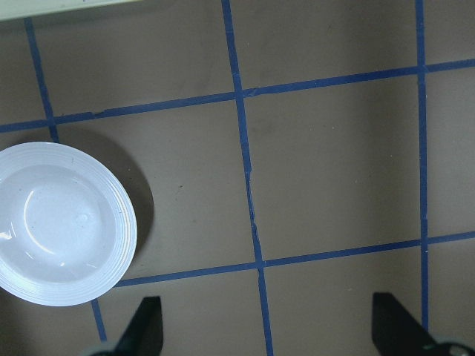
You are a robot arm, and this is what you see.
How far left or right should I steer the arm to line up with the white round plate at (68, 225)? Left 9.6 inches
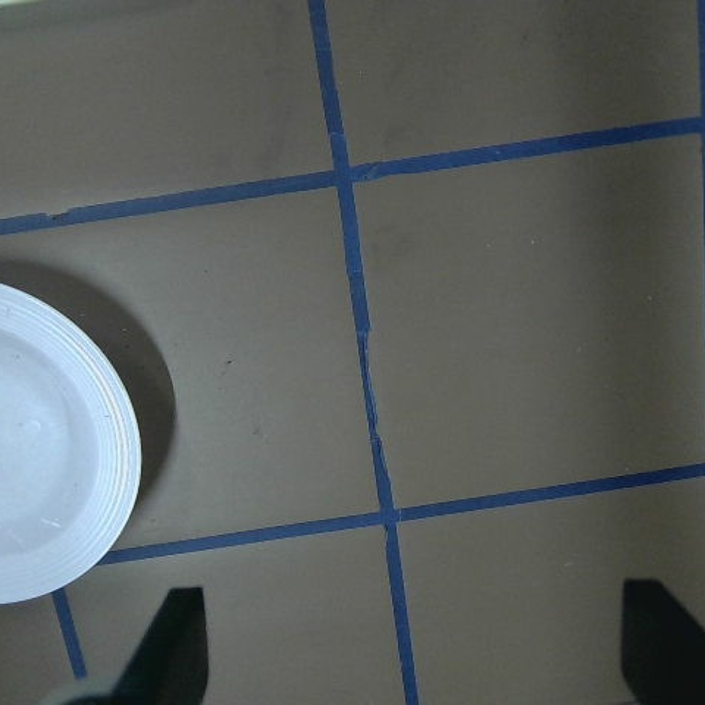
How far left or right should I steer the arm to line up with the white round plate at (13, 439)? Left 9.7 inches
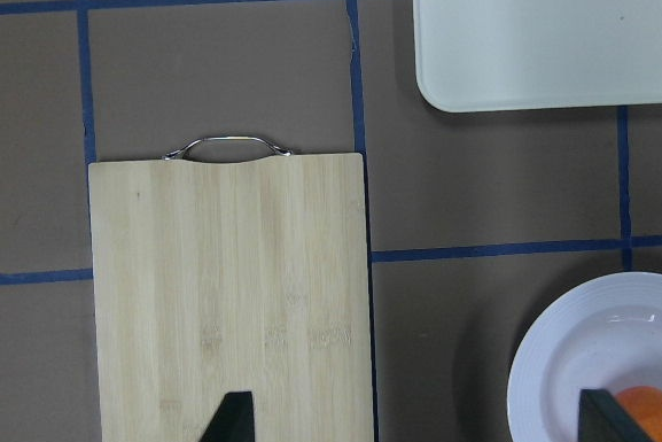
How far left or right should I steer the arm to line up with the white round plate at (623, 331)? Right 8.4 inches
